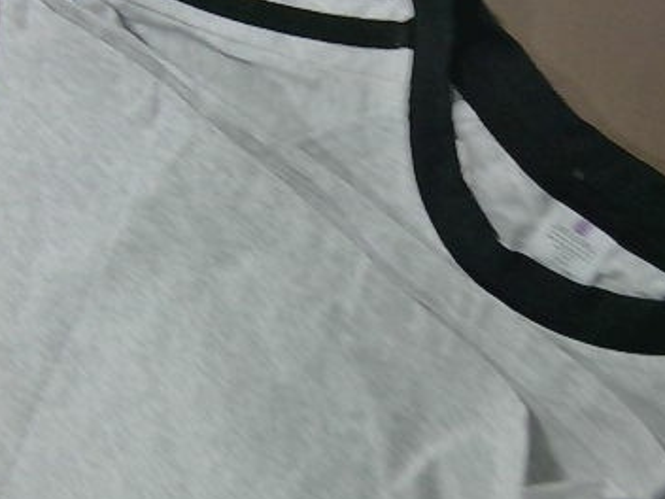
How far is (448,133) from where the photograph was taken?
0.329m

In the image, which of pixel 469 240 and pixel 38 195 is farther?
pixel 38 195

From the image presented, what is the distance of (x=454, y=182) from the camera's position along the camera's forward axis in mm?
329

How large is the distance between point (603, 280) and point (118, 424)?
22.9 centimetres

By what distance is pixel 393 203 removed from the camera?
1.118ft

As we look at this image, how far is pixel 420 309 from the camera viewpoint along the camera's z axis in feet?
1.092

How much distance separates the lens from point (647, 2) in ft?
0.960

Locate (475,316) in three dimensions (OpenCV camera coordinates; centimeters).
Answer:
(5.3, 2.5, 32.5)

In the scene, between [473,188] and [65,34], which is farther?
[65,34]

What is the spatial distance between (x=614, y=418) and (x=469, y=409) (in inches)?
2.10

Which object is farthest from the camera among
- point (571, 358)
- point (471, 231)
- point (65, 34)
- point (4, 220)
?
point (4, 220)

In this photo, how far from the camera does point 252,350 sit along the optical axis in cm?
37.2

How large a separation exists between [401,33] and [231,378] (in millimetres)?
161

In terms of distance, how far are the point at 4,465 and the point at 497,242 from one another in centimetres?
27.5

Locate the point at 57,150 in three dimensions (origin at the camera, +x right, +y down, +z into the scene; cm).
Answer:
(-12.8, -4.7, 42.0)

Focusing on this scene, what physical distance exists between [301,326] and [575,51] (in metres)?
0.152

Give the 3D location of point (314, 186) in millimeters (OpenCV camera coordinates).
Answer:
(-7, -26, 356)

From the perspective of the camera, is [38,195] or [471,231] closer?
[471,231]

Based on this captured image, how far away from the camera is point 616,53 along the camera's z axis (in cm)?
29.9

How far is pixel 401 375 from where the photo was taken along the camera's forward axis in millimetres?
337

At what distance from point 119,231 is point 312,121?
10.9 centimetres

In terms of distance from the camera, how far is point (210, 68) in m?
0.379

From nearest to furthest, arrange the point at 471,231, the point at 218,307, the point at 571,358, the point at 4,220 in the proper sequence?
the point at 571,358
the point at 471,231
the point at 218,307
the point at 4,220
